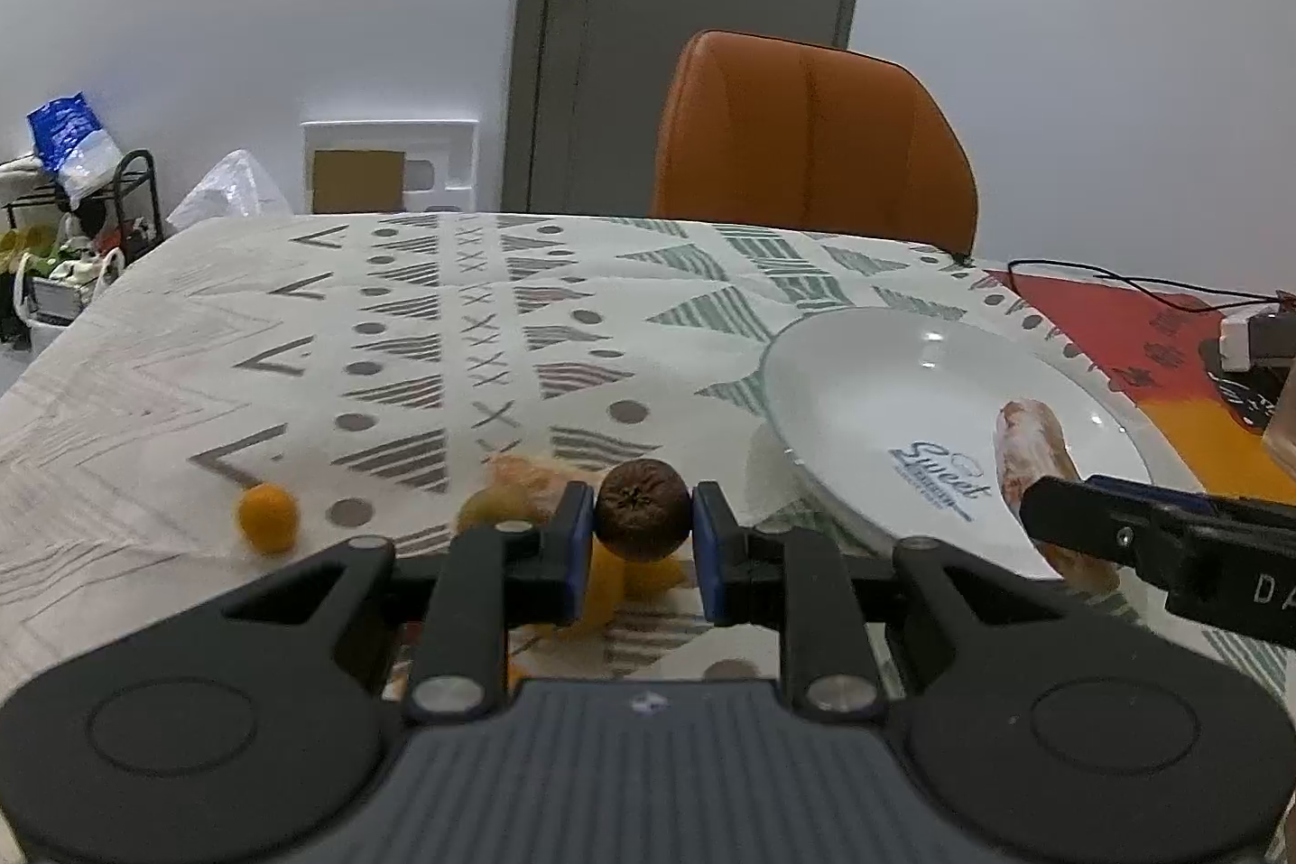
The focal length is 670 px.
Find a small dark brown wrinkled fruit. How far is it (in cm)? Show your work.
Pixel: (644, 507)
Endpoints: (642, 459), (642, 562)
Apparent size = 562 - 459 = 103 px
Real size: about 2.2 cm
Distance from the camera = focal length * real size / apparent size = 670 * 2.2 / 103 = 14.3 cm
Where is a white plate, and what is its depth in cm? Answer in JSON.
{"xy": [885, 405], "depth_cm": 34.2}
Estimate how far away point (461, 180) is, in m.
1.650
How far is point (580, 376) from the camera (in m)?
0.325
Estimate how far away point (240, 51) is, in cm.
136.6
